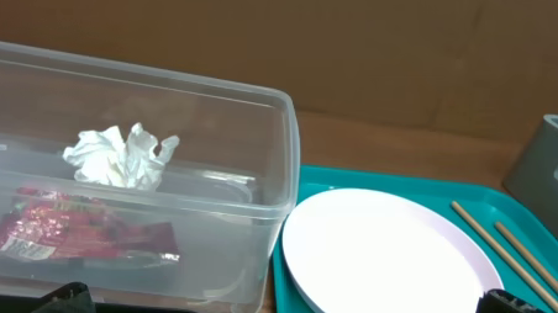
The depth of point (461, 206) is 44.7 cm.
Point (541, 307) lies at roughly 33.5 cm from the camera.
The range from the camera to point (496, 265) is 37.4 cm.
